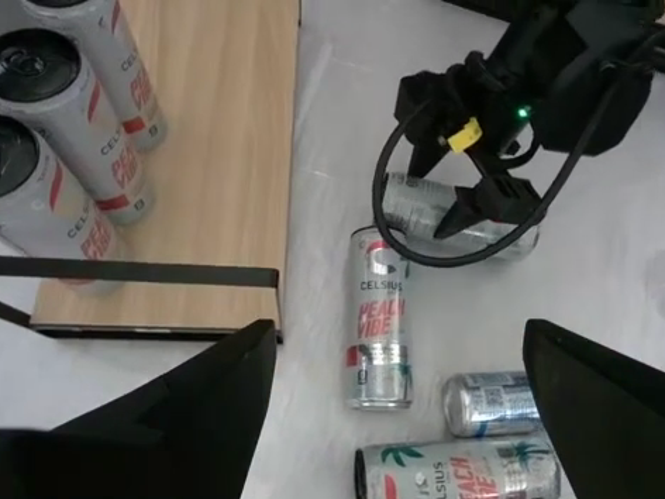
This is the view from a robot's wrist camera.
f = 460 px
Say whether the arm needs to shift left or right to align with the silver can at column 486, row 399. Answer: I'm going with right.
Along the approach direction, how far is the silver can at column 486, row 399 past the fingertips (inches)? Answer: Looks like 8.5 in.
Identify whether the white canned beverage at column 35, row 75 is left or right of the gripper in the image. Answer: Going by the photo, left.
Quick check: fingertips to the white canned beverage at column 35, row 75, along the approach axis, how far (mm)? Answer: Roughly 183 mm.
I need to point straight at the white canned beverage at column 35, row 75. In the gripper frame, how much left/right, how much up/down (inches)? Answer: The gripper should go 7.7 in left and 2.6 in up.
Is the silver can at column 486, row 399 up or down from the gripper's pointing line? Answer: For pointing at the silver can at column 486, row 399, the required vertical shift in the gripper's own frame is down.
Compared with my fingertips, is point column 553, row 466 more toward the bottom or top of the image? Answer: Point column 553, row 466 is nearer the bottom of the image than the fingertips.
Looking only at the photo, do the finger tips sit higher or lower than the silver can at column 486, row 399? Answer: The finger tips are higher in the photo.
